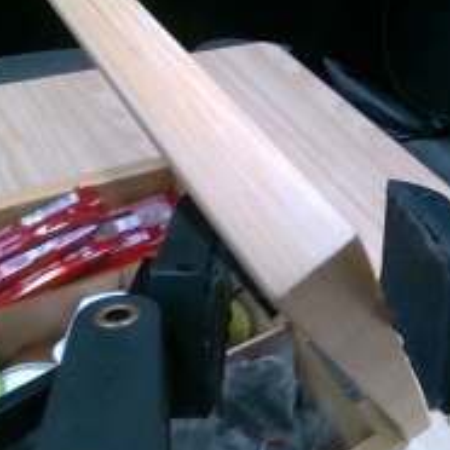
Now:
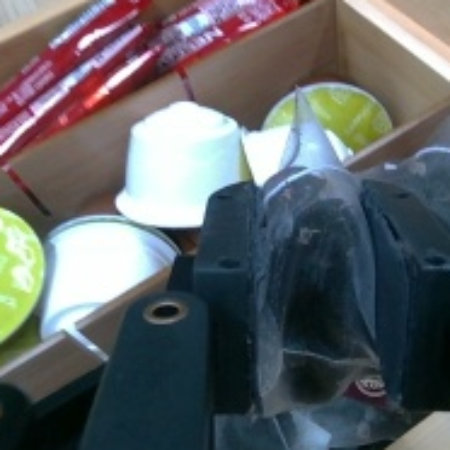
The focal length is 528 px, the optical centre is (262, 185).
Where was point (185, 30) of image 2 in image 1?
[120, 226]
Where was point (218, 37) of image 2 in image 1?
[145, 240]
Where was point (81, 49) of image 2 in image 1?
[47, 231]
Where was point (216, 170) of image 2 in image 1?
hidden
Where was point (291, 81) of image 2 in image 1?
hidden
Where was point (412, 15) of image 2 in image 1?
hidden
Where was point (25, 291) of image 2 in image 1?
out of view
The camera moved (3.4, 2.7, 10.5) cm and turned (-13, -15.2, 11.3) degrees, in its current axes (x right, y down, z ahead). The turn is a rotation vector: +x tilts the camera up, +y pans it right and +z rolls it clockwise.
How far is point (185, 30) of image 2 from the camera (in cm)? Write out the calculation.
Match in image 1: (120, 226)
Lens distortion: small
With the camera's turn undone = (120, 226) rotated by (13, 15.2, -11.3) degrees = (261, 119)
Shift in y = 119 - 30 = 89 px
Pixels from centre = 119 - 185 = -66 px
Depth = (focal length * move down - pixels from centre * move ahead) / shift = (528 * 2.7 - (-66) * 10.5) / 89 = (1425.6 - (-693)) / 89 = 2118.6 / 89 = 23.8 cm
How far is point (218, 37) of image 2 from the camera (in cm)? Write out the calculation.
Match in image 1: (145, 240)
Lens distortion: small
With the camera's turn undone = (145, 240) rotated by (13, 15.2, -11.3) degrees = (288, 128)
Shift in y = 128 - 37 = 91 px
Pixels from centre = 128 - 185 = -57 px
Depth = (focal length * move down - pixels from centre * move ahead) / shift = (528 * 2.7 - (-57) * 10.5) / 91 = (1425.6 - (-598.5)) / 91 = 2024.1 / 91 = 22.2 cm
